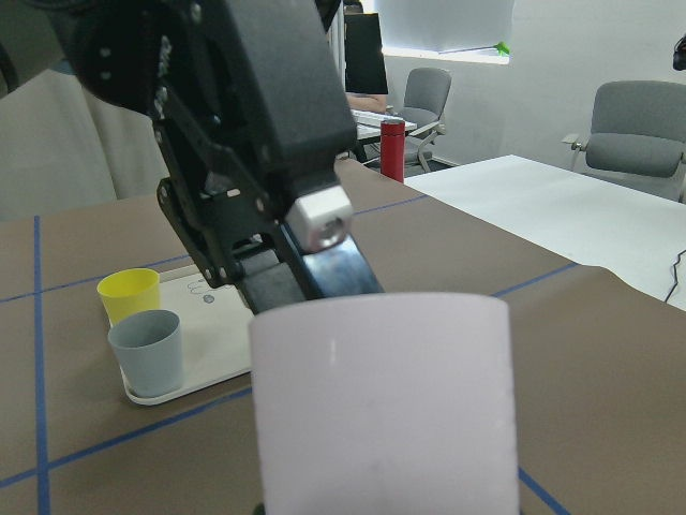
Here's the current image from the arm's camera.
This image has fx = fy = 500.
(1) depth of pixel <287, 248>
Solution: The camera is 17.8 centimeters from pixel <287, 248>.
(2) How far would I have to move to get from pixel <353, 184> to pixel <361, 282> in a straight line?
Solution: Straight line: 108.2 centimeters.
(3) Give the depth of pixel <250, 171> relative to the camera.
Solution: Around 17.8 centimeters.
